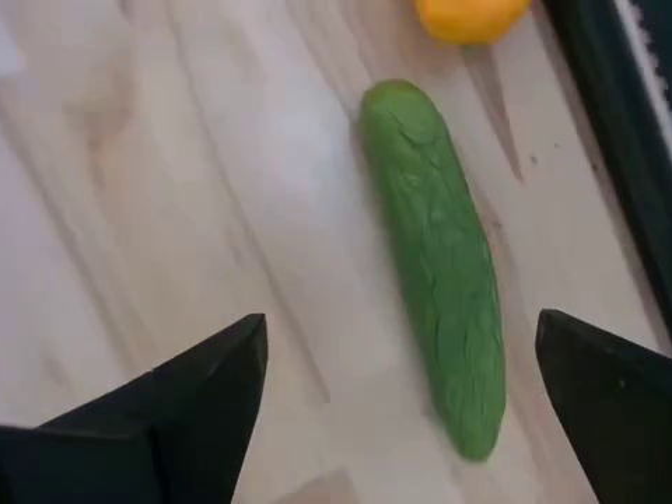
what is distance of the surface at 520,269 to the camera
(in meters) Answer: Close to 0.222 meters.
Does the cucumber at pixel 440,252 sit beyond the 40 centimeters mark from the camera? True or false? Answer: false
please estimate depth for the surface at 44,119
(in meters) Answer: Looks like 0.191 meters.
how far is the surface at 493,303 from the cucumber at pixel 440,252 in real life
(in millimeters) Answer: Best guess: 32 millimeters.
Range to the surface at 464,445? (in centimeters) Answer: 19.2 centimeters from the camera.
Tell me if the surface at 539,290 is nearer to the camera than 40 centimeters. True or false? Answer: true
